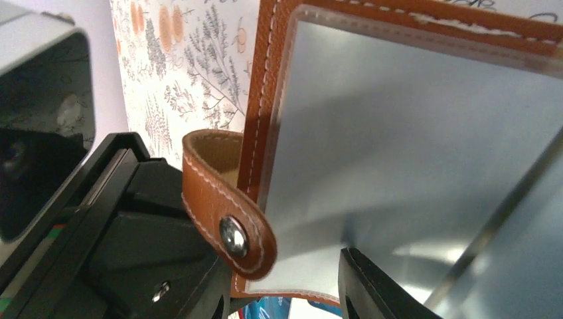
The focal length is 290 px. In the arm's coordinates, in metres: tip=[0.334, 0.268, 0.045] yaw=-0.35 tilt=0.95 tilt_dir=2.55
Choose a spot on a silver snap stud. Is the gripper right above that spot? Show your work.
Silver snap stud: pixel (233, 236)
Where the gripper would land: (296, 259)
Gap right in the image ≈ 0.012 m, after correcting for the viewing angle (in raw pixels, the point is left of the landing spot)
Gap up in the image ≈ 0.022 m
Image right, in the arm's axes = (cos(yaw), sin(yaw)) = (cos(-0.35), sin(-0.35)) = (0.939, -0.343)
Image up, in the arm's axes = (-sin(yaw), cos(yaw)) = (0.343, 0.939)
Move = gap right × image right + gap up × image up = 0.012 × (0.939, -0.343) + 0.022 × (0.343, 0.939) = (0.019, 0.017) m
Target = tip + move = (0.334, 0.268) + (0.019, 0.017) = (0.353, 0.285) m
Distance to move = √(0.019² + 0.017²) = 0.025 m
Lined up (within 0.02 m)? 0.025 ≥ 0.02, so no
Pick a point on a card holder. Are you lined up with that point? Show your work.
Card holder: pixel (435, 139)
Where the gripper would land: (296, 259)
Gap right in the image ≈ 0.034 m
Gap up in the image ≈ 0.044 m
Image right, in the arm's axes = (cos(yaw), sin(yaw)) = (cos(-0.35), sin(-0.35)) = (0.939, -0.343)
Image up, in the arm's axes = (-sin(yaw), cos(yaw)) = (0.343, 0.939)
Move = gap right × image right + gap up × image up = 0.034 × (0.939, -0.343) + 0.044 × (0.343, 0.939) = (0.047, 0.030) m
Target = tip + move = (0.334, 0.268) + (0.047, 0.030) = (0.381, 0.298) m
Distance to move = √(0.047² + 0.030²) = 0.056 m
Lined up (within 0.02 m)? 0.056 ≥ 0.02, so no
